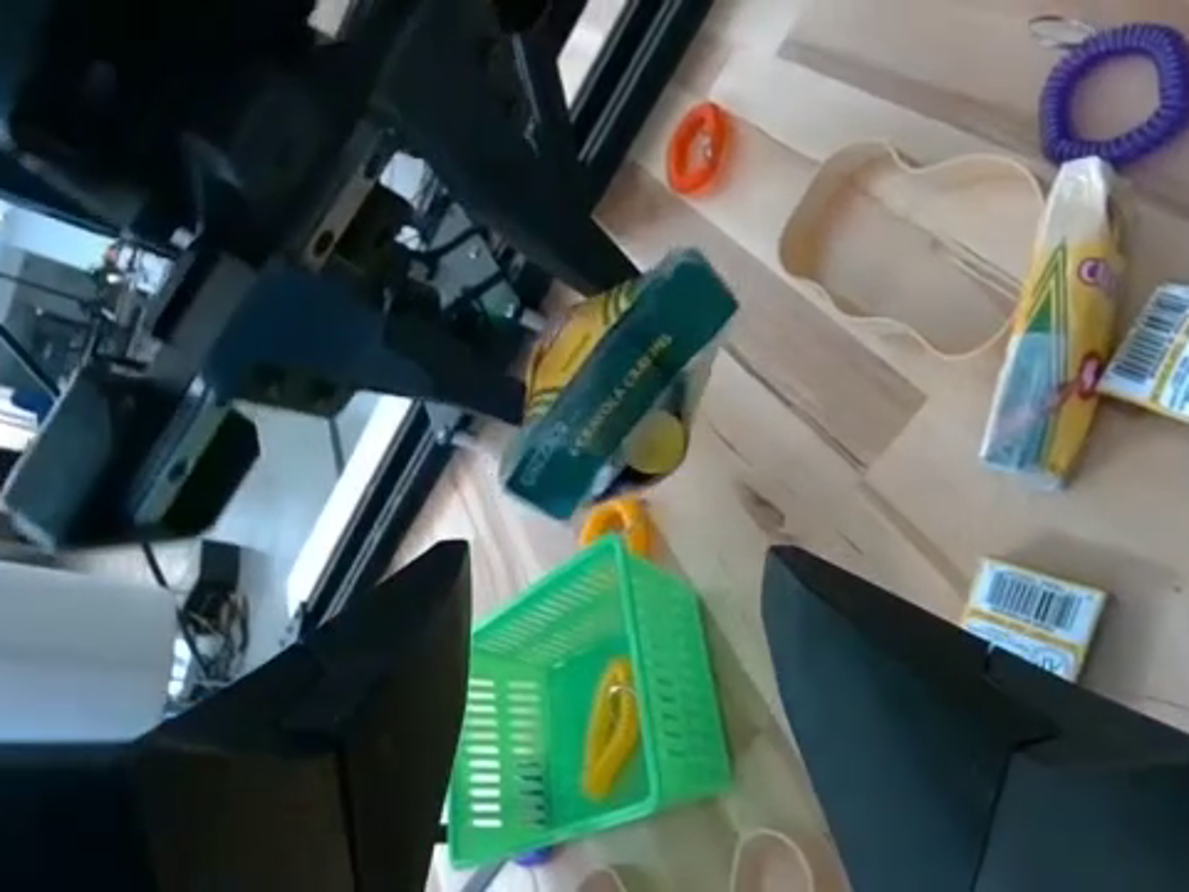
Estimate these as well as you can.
**For the yellow crayon pack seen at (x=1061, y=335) to come late in a sideways sweep across the picture, which side should the sweep start on, left or right?**
left

**If x were measured leftward from the right edge, which of the yellow crayon pack and the image centre would have the higher x, the centre or the object?**
the centre

**Would a small pan to the right move the purple coil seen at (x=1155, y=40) closer to the edge of the picture?**
no

**Once the photo is flipped top to bottom, which side of the frame holds the purple coil, left or right?**
right

**When a scanner sweeps this picture from top to bottom, does it reach the yellow crayon pack earlier than the purple coil?**
no

